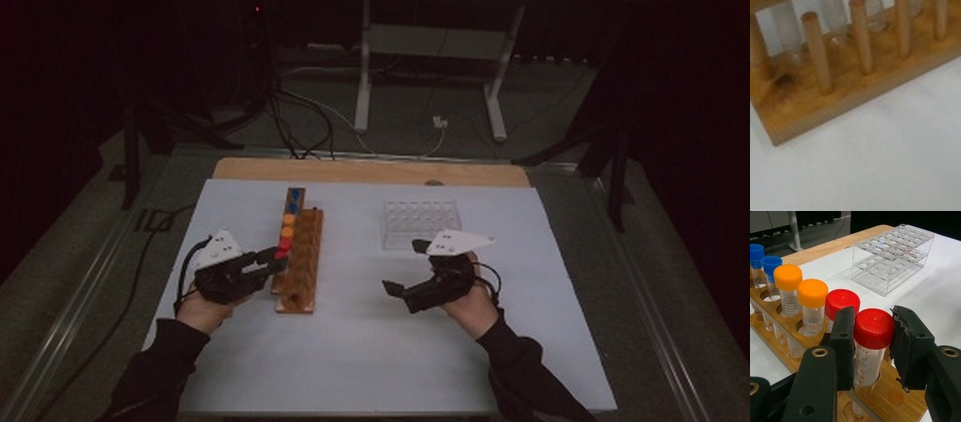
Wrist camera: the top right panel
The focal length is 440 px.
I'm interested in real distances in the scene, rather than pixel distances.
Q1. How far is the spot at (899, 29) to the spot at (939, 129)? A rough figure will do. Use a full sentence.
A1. Measured point to point, the spot at (899, 29) and the spot at (939, 129) are 3 in apart.

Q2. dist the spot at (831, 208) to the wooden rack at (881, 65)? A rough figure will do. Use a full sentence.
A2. The 3D distance between the spot at (831, 208) and the wooden rack at (881, 65) comes to 4 in.

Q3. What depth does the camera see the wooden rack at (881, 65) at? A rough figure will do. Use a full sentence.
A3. The depth at the wooden rack at (881, 65) is 12 in.

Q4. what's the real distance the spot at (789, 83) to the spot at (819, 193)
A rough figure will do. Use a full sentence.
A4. The segment joining the spot at (789, 83) and the spot at (819, 193) has a length of 3 in.

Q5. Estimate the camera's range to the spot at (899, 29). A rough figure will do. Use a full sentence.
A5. The z-distance from the camera to the spot at (899, 29) is 11 in.

